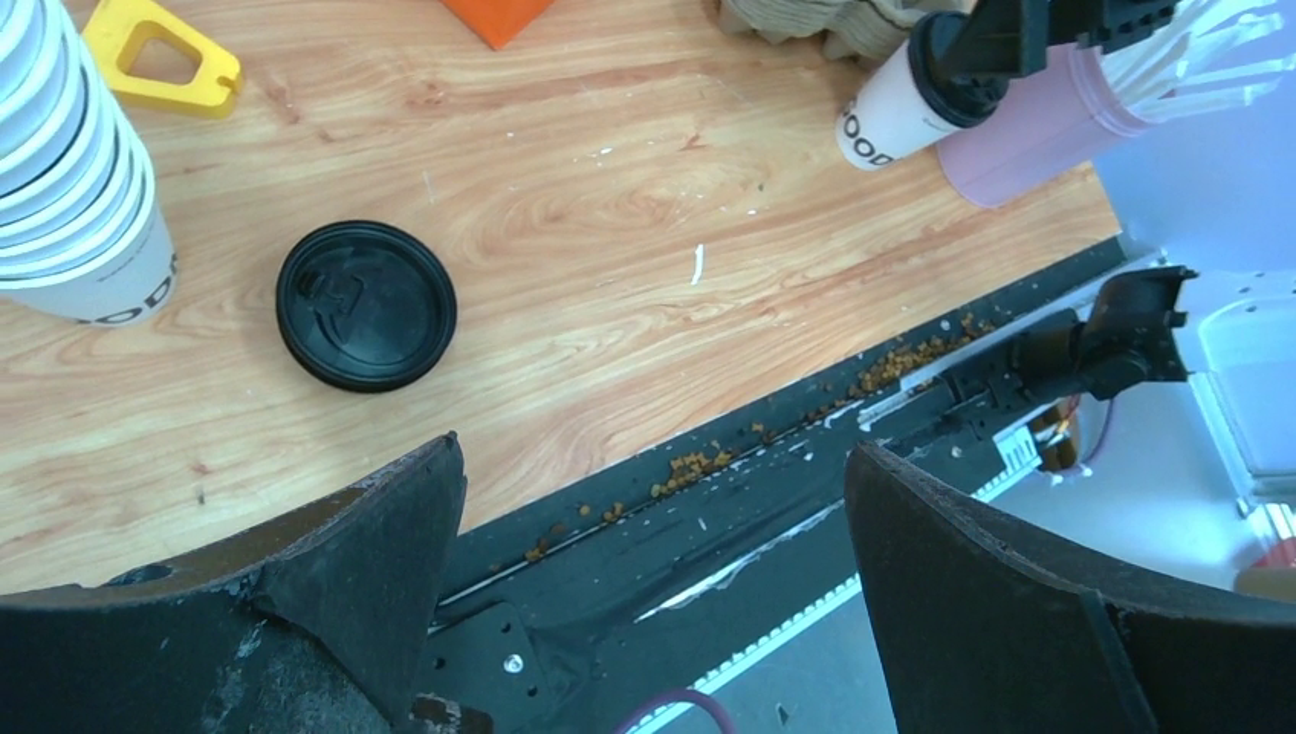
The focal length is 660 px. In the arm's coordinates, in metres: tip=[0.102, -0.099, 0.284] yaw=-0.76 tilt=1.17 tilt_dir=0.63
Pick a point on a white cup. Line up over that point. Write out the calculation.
White cup: at (106, 294)
Going straight down, the gripper lands at: (474, 501)
Error right in the image ≈ -0.175 m
Error up in the image ≈ 0.079 m
Image right, in the arm's axes = (cos(yaw), sin(yaw)) = (cos(-0.76), sin(-0.76)) = (0.725, -0.689)
Image up, in the arm's axes = (-sin(yaw), cos(yaw)) = (0.689, 0.725)
Move = error right × image right + error up × image up = -0.175 × (0.725, -0.689) + 0.079 × (0.689, 0.725) = (-0.072, 0.178) m
Goal = tip + move = (0.102, -0.099) + (-0.072, 0.178) = (0.030, 0.079) m
Distance to move = √((-0.072)² + 0.178²) = 0.192 m
Already lined up (within 0.02 m)? 0.192 ≥ 0.02, so no
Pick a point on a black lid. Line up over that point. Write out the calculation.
Black lid: at (366, 312)
Going straight down, the gripper lands at: (474, 501)
Error right in the image ≈ -0.071 m
Error up in the image ≈ 0.098 m
Image right, in the arm's axes = (cos(yaw), sin(yaw)) = (cos(-0.76), sin(-0.76)) = (0.725, -0.689)
Image up, in the arm's axes = (-sin(yaw), cos(yaw)) = (0.689, 0.725)
Move = error right × image right + error up × image up = -0.071 × (0.725, -0.689) + 0.098 × (0.689, 0.725) = (0.016, 0.120) m
Goal = tip + move = (0.102, -0.099) + (0.016, 0.120) = (0.118, 0.021) m
Distance to move = √(0.016² + 0.120²) = 0.121 m
Already lined up (within 0.02 m)? 0.121 ≥ 0.02, so no
